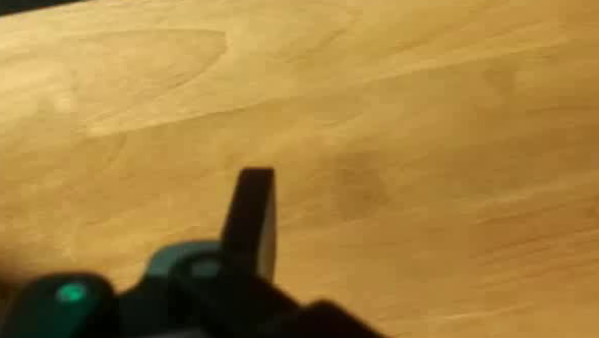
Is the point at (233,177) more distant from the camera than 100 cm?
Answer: No
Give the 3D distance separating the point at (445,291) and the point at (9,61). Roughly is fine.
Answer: Just about 27 cm.
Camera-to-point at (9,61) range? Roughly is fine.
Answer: About 39 cm from the camera.
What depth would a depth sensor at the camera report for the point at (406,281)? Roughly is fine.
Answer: The point at (406,281) sits about 44 cm away.
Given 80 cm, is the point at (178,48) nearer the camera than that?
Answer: Yes
